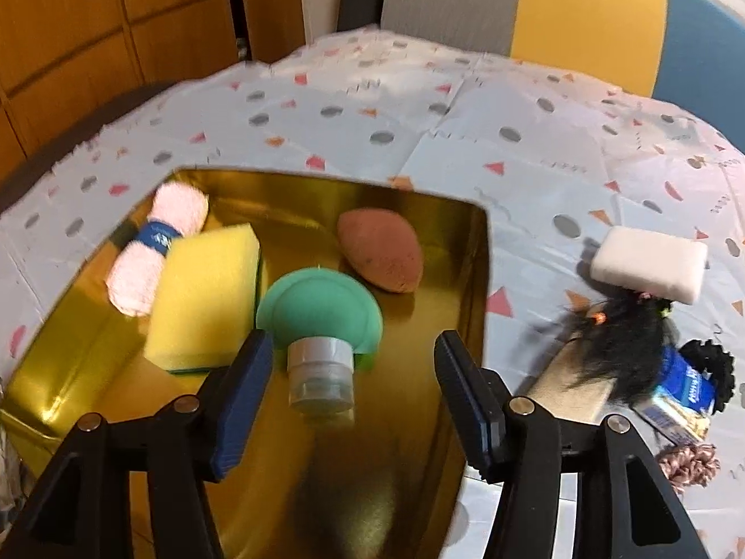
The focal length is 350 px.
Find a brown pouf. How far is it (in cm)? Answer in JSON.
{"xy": [378, 241], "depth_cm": 22.4}
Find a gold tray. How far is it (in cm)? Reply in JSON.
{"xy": [353, 499], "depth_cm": 15.2}
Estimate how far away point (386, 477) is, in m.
0.160
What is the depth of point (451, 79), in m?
0.499
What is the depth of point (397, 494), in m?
0.152
